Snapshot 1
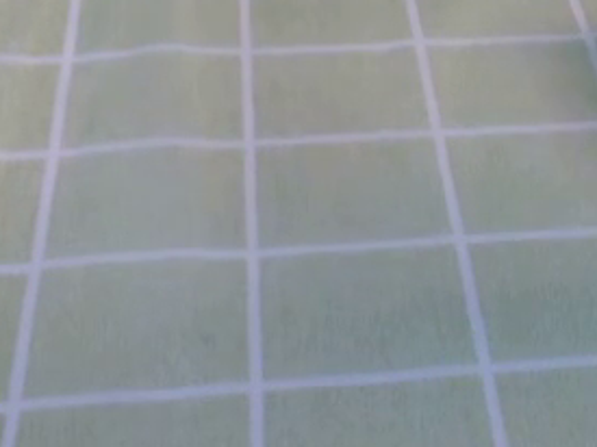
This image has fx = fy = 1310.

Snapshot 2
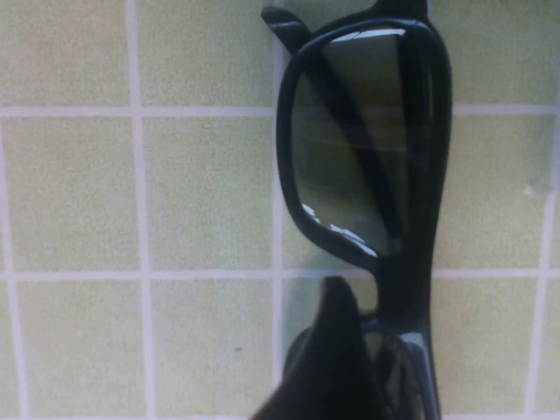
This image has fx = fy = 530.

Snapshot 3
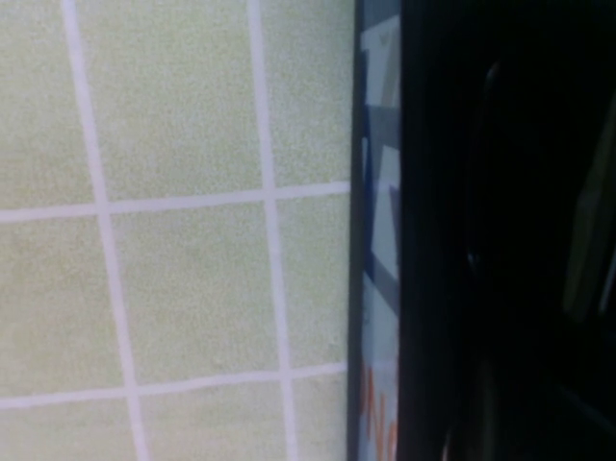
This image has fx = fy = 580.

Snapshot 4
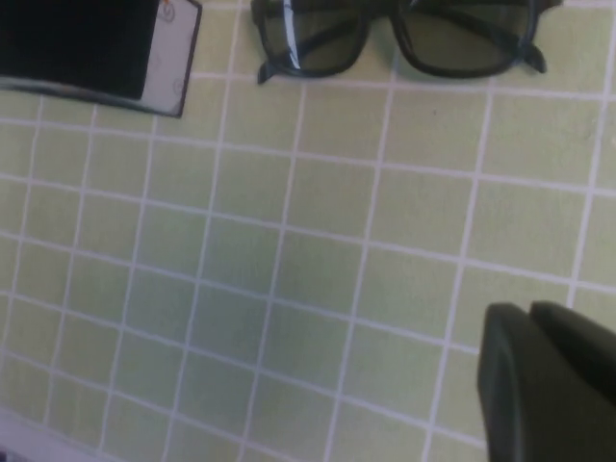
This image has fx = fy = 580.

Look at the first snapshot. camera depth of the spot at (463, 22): 0.390 m.
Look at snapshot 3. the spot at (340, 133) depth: 0.137 m.
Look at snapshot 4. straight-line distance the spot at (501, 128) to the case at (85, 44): 0.226 m.
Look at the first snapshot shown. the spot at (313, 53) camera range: 0.381 m.
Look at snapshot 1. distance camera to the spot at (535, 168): 0.342 m.
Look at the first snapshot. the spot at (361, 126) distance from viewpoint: 0.356 m.
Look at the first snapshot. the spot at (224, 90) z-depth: 0.369 m.
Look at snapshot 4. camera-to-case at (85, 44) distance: 0.326 m.
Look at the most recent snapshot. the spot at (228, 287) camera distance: 0.330 m.
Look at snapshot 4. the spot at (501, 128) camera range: 0.280 m.
